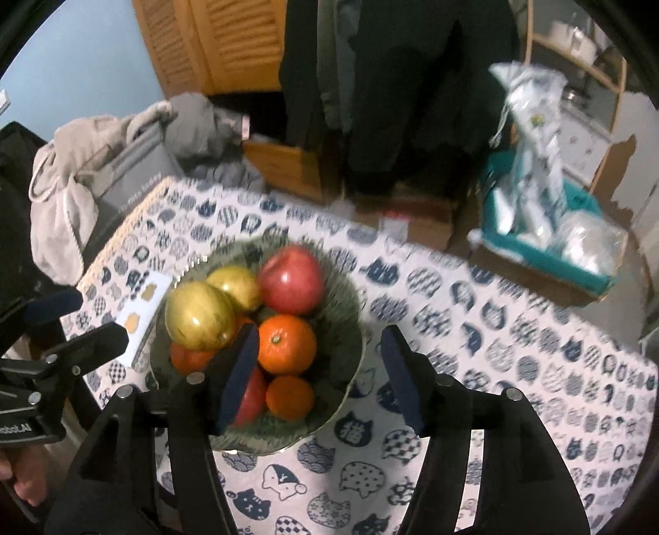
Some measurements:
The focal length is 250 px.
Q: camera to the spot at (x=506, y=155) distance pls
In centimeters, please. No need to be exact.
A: Roughly 42cm from the viewpoint.
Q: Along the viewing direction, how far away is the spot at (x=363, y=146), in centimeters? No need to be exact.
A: Looks like 45cm.
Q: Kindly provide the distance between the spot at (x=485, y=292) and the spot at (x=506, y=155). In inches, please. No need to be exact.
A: I'd say 16in.
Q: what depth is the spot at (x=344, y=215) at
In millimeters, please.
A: About 853mm.
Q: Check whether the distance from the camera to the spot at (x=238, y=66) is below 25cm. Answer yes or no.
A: No.
